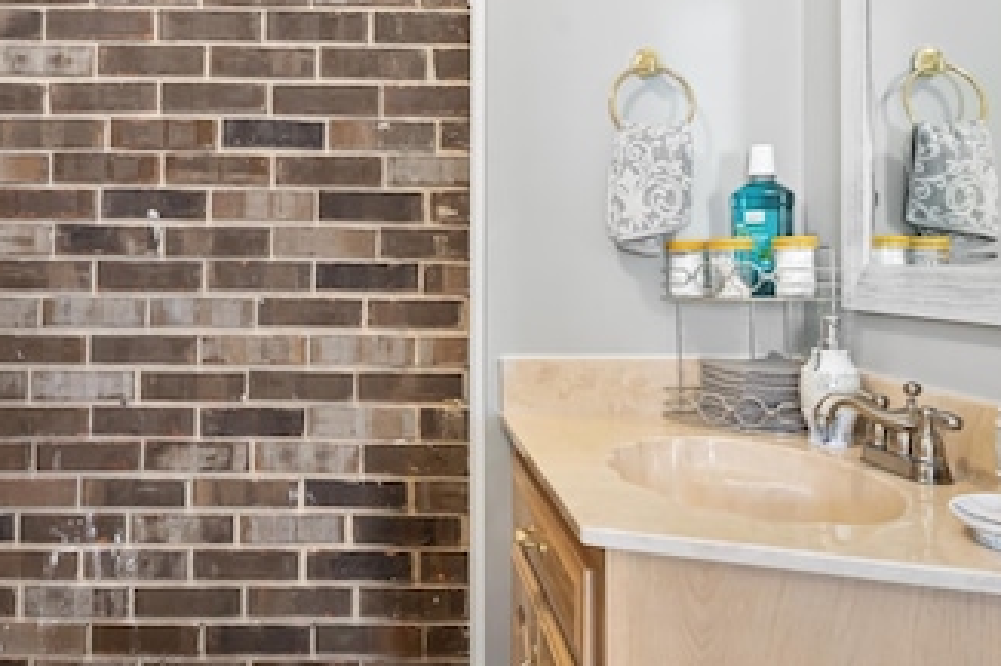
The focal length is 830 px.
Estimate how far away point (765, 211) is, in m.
1.56
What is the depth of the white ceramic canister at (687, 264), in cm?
158.0
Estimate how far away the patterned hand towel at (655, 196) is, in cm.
159.6
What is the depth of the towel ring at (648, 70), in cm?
166.1
